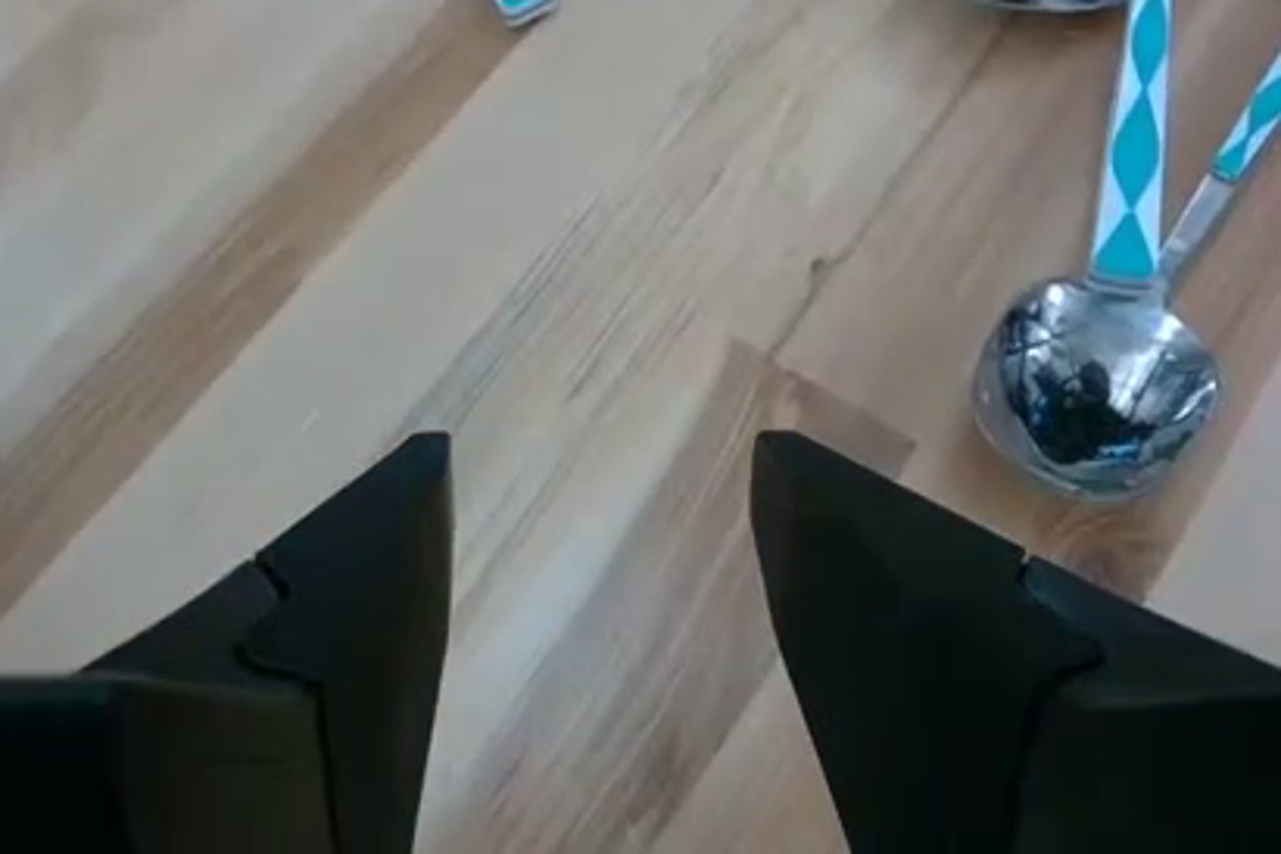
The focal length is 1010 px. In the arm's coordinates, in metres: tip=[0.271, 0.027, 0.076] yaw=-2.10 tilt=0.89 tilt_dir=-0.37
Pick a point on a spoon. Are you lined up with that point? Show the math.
Spoon: pixel (1101, 375)
Spot straight below the gripper: (661, 640)
Gap right in the image ≈ 0.080 m
Gap up in the image ≈ 0.038 m
Image right, in the arm's axes = (cos(yaw), sin(yaw)) = (cos(-2.10), sin(-2.10)) = (-0.505, -0.863)
Image up, in the arm's axes = (-sin(yaw), cos(yaw)) = (0.863, -0.505)
Move = gap right * image right + gap up * image up = 0.080 * (-0.505, -0.863) + 0.038 * (0.863, -0.505) = (-0.008, -0.088) m
Target = tip + move = (0.271, 0.027) + (-0.008, -0.088) = (0.263, -0.061) m
Length of the move = sqrt((-0.008)^2 + (-0.088)^2) = 0.088 m
Lined up (within 0.02 m)? 0.088 >= 0.02, so no
